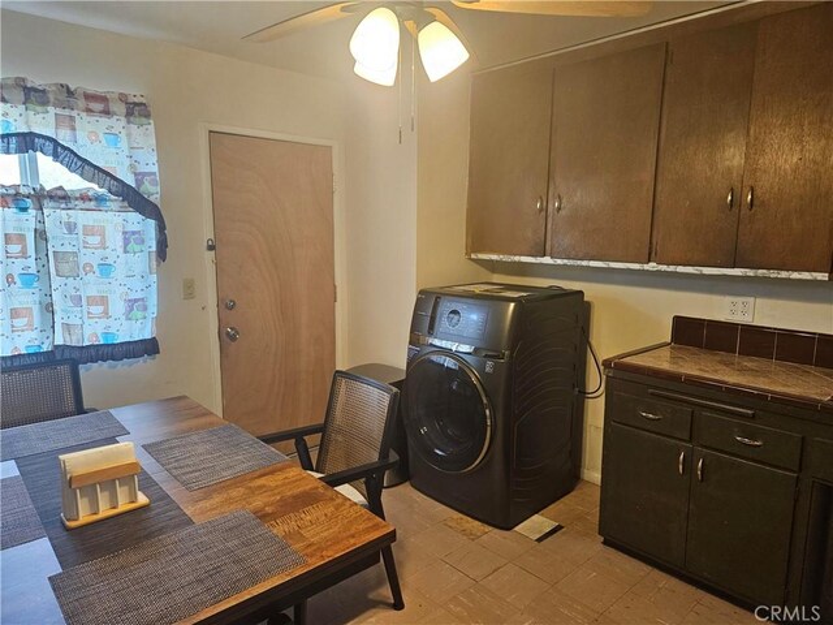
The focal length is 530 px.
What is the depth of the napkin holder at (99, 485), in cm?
127.4
